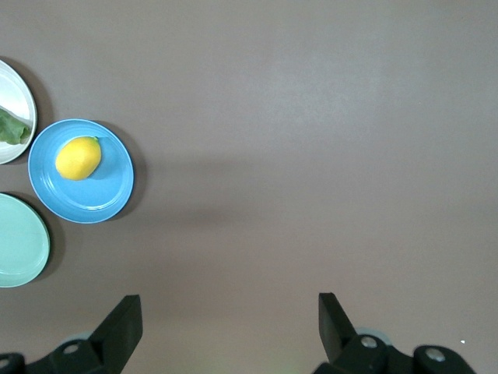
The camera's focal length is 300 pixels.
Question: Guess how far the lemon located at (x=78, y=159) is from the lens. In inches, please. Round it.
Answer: I'd estimate 20in.

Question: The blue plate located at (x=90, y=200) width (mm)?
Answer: Around 203mm, I'd say.

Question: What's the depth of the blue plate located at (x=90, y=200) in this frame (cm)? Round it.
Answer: Roughly 59cm.

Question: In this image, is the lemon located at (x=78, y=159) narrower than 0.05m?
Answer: No

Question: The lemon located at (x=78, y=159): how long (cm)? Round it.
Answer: About 9cm.

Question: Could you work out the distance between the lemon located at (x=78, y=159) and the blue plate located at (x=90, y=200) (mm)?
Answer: Roughly 106mm.

